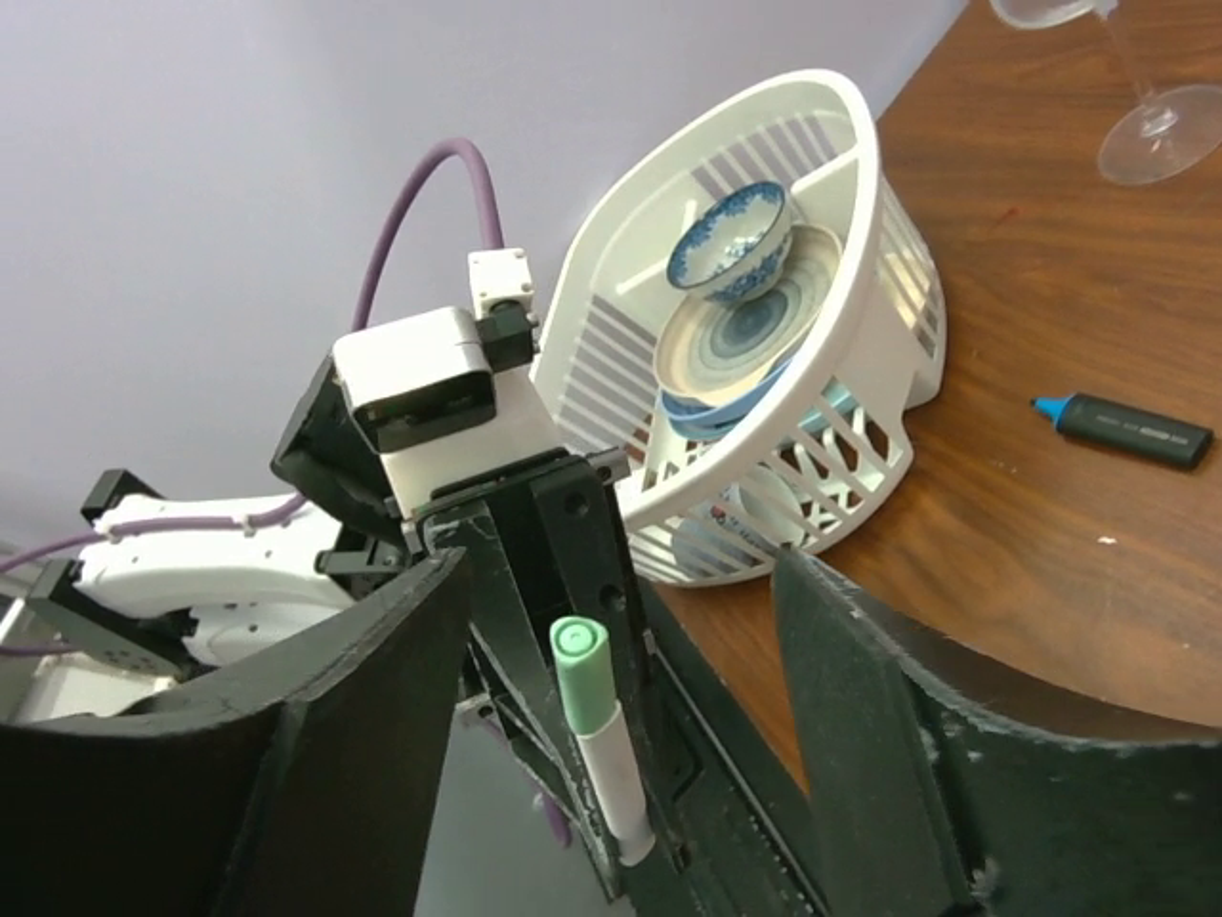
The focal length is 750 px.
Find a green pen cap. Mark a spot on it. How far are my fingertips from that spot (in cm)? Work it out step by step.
Where the fingertips would meet: at (619, 561), depth ≈ 14.9 cm
Green pen cap: at (579, 639), depth ≈ 15.6 cm
Forward = object depth - fingertip depth = 15.6 - 14.9 = 0.7 cm
Right of the fingertips ≈ -0.8 cm
Down from the fingertips ≈ 1.7 cm
Straight-line distance = √(forward² + right² + down²) = √(0.7² + (-0.8)² + 1.7²) = 2.0 cm
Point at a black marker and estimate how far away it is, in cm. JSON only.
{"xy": [1169, 440], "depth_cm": 39.4}
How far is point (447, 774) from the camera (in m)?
0.738
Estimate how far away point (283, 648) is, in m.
0.090
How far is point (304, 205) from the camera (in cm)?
64.7
